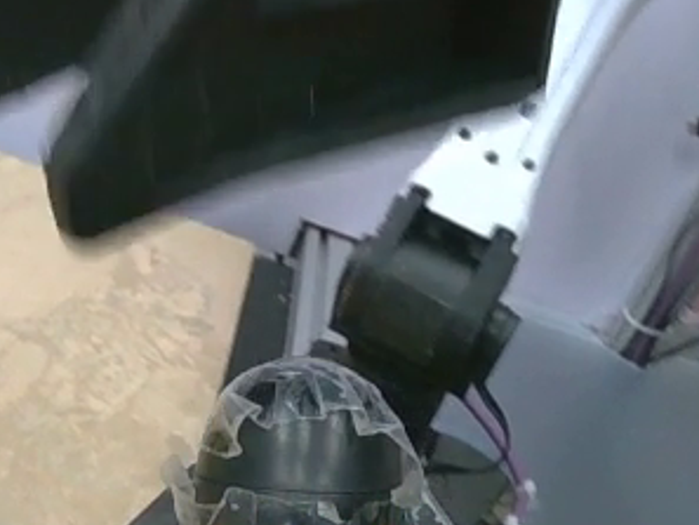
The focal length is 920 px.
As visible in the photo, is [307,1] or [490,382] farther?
[490,382]

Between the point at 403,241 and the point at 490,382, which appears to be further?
the point at 490,382

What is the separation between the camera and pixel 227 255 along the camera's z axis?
27.09 inches

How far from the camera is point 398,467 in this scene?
0.379ft

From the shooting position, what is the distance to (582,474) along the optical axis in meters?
0.584

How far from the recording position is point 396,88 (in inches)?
5.62

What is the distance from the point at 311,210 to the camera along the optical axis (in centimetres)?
76.7

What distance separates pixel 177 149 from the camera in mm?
115

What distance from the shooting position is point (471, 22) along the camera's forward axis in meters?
0.148

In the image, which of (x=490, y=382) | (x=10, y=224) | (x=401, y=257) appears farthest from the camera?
(x=490, y=382)

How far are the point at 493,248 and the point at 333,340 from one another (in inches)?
8.18

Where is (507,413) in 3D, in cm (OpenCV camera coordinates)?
(10.7, 10.3, 61.7)

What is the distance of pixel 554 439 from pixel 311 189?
287 mm

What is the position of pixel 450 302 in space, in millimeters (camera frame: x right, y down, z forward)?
(48, 19, 433)

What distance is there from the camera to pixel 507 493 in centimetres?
52.9

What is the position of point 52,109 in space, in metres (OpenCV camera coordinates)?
(-0.229, -0.117, 0.721)

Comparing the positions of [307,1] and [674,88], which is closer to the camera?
[307,1]

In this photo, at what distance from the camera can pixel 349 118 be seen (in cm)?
13.7

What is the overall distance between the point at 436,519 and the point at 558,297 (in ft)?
2.288

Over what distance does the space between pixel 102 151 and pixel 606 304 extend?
2.408 ft

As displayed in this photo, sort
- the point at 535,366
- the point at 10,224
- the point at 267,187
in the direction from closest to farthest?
the point at 10,224
the point at 535,366
the point at 267,187

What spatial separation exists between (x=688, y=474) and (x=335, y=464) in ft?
1.970
